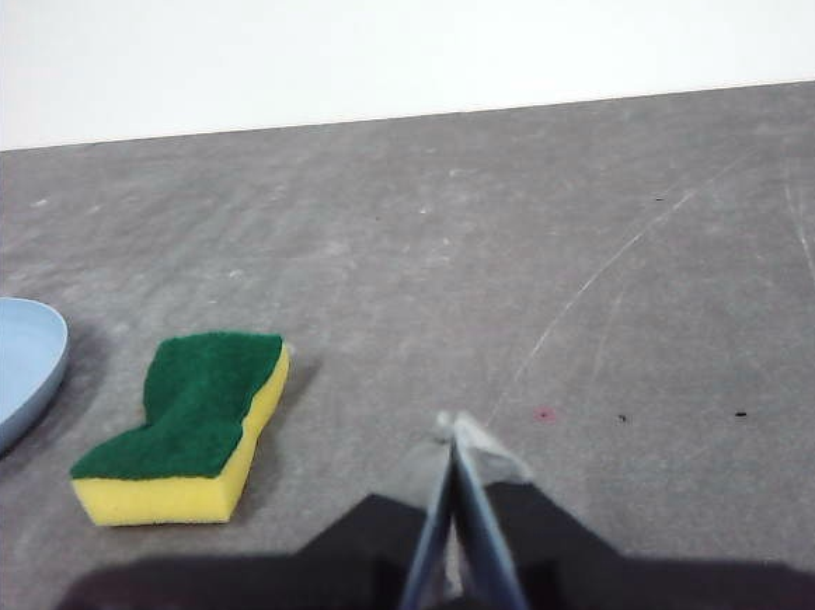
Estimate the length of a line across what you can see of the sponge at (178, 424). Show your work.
True span ≈ 10.0 cm
Edges: (139, 524), (216, 333)
Span in the image = √((216 − 139)² + (524 − 333)²) = 206 px
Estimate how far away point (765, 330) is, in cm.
34.5
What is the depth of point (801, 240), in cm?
41.7
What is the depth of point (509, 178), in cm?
56.5
